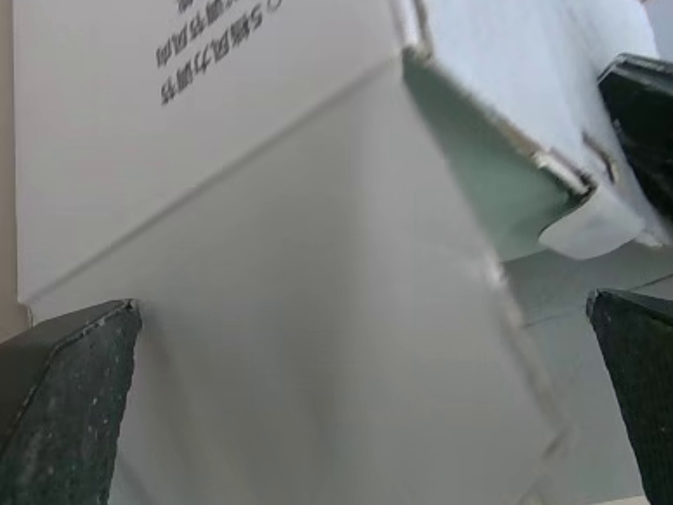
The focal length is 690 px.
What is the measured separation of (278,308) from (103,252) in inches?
1.18

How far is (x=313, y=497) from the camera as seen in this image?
9.5cm

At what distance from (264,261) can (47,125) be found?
0.054m

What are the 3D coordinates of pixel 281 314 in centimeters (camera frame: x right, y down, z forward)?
(-0.7, 0.8, 8.8)

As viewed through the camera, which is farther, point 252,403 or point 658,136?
point 658,136

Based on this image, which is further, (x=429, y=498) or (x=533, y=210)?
(x=533, y=210)

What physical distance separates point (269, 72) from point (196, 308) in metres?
0.033

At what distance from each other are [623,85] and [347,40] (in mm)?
89

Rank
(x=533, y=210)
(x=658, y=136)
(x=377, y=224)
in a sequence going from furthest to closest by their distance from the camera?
(x=658, y=136)
(x=533, y=210)
(x=377, y=224)

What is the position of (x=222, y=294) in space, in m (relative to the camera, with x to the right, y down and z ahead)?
(-0.015, 0.006, 0.091)

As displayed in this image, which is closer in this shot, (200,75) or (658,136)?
(200,75)

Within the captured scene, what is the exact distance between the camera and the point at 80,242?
0.104 m

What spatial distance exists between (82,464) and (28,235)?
5.1 centimetres

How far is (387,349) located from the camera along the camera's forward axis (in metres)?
0.081

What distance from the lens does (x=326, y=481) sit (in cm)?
9.2

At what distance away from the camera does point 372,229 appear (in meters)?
0.079

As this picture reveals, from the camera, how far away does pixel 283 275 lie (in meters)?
0.086

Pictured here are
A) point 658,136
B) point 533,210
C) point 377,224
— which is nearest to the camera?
point 377,224

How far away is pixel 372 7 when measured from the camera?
0.249 feet

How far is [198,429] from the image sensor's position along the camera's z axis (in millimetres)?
101

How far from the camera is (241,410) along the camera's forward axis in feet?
0.314

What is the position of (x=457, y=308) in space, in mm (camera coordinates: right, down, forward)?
(14, 6, 77)

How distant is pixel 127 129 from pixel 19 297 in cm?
3.4
